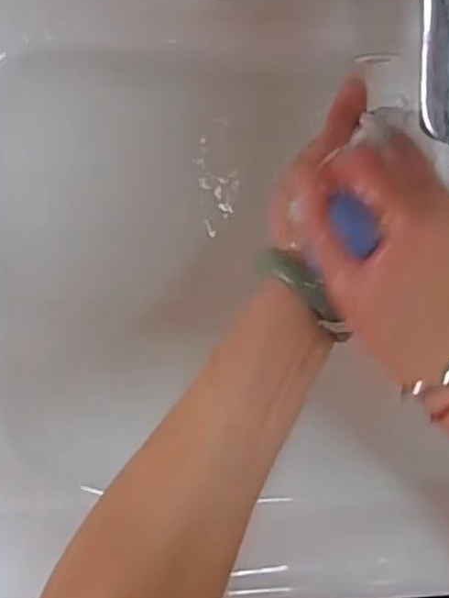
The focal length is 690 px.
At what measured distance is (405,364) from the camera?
1.068 feet

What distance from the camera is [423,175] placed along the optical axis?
0.993ft

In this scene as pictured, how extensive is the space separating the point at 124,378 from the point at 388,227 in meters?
0.252

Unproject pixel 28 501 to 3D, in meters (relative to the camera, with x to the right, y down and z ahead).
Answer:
(-0.121, 0.125, 0.453)

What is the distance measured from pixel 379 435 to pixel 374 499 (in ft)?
0.151

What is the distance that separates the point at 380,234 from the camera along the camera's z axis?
0.302 meters

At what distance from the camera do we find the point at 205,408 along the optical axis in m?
0.332

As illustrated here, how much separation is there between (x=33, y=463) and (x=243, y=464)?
0.176 metres

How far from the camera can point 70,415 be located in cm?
47.0

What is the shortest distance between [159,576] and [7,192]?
0.245m

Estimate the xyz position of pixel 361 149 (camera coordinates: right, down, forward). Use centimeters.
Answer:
(6.3, -6.9, 31.3)

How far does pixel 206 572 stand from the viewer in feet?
1.052

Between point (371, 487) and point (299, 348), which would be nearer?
point (299, 348)

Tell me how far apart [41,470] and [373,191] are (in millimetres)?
283

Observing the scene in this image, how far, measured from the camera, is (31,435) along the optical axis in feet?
1.490

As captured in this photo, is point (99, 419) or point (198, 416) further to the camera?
point (99, 419)

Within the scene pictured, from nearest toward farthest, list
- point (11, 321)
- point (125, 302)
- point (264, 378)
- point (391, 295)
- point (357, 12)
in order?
point (391, 295)
point (264, 378)
point (357, 12)
point (11, 321)
point (125, 302)

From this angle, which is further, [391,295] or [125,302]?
[125,302]

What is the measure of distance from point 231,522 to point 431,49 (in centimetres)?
23.1

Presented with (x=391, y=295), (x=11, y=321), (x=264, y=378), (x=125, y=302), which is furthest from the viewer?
(x=125, y=302)

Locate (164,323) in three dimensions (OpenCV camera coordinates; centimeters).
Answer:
(-4.2, 1.7, 50.4)

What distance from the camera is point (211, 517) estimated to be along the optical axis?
1.063ft

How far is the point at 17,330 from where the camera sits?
447 mm
